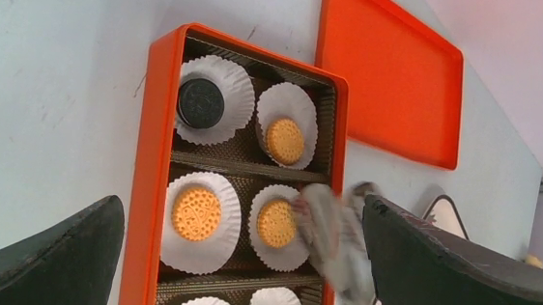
- Tell me the sideways distance I'd have to cover to line up with the orange box at (168, 156). Answer in cm.
= 5.6 left
- Tell me the sideways distance I'd have to cover to line up with the dark disc. Answer in cm.
= 3.9 left
- gripper pushed 8cm where it points... still short of the dark disc?
= yes
